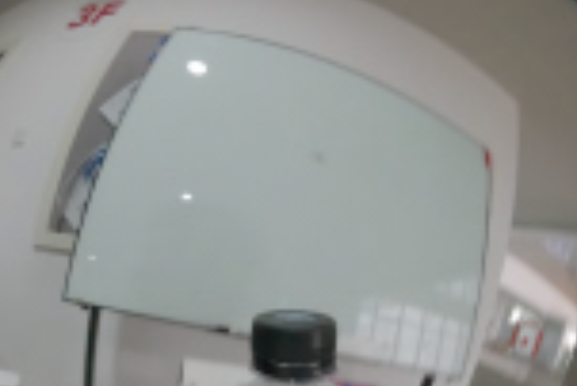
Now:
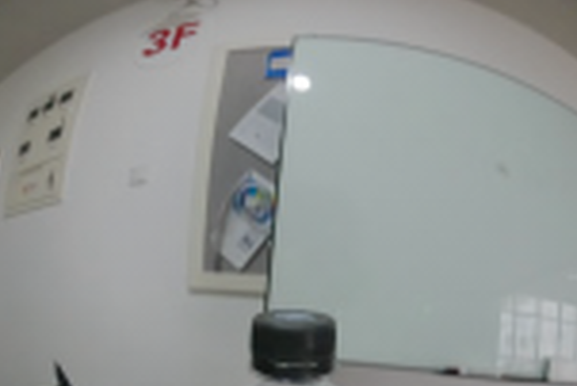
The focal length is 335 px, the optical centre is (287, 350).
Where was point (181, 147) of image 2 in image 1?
[60, 115]
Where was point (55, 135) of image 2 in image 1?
out of view
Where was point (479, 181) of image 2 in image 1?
[287, 166]
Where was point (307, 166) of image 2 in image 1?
[133, 141]
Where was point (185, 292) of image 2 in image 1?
[29, 248]
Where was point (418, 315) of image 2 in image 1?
[197, 277]
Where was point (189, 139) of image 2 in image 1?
[68, 109]
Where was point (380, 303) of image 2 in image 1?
[164, 263]
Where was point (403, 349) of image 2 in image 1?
[179, 306]
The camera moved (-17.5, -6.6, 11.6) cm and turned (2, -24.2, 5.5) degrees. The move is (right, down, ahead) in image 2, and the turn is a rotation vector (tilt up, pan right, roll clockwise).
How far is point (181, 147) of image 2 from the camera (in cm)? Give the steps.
In image 1: (60, 115)
Lens distortion: too large to triangulate
Depth ≈ 105.5 cm
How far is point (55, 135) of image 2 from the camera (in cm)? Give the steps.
In image 1: out of view, so can't triangulate
Depth ≈ 105.6 cm
